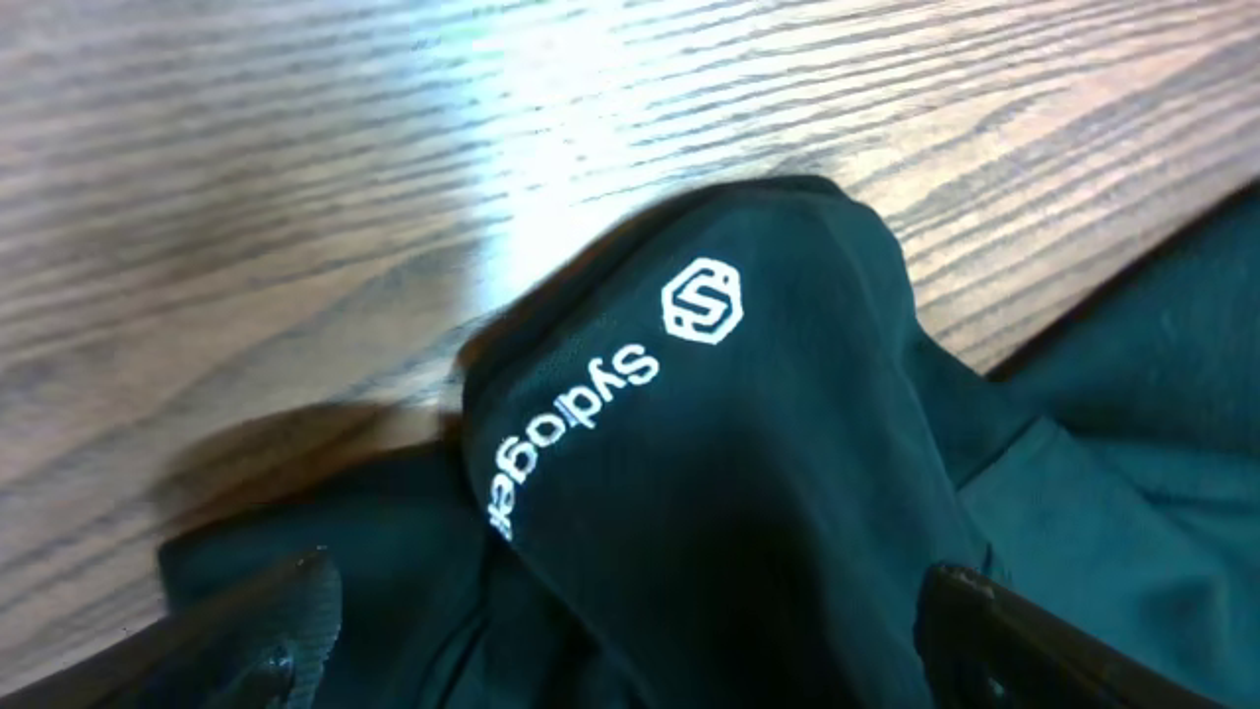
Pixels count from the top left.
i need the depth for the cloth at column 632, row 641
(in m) 0.141 meters.
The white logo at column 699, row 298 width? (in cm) 1.7 centimeters.
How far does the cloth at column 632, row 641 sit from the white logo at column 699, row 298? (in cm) 7.7 centimeters.
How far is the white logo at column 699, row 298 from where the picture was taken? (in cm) 13.7 centimeters.
